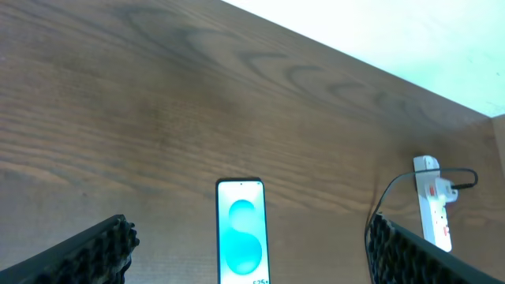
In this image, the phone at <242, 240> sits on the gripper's left.
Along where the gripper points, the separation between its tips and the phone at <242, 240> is 191 millimeters.
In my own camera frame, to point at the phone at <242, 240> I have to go down.
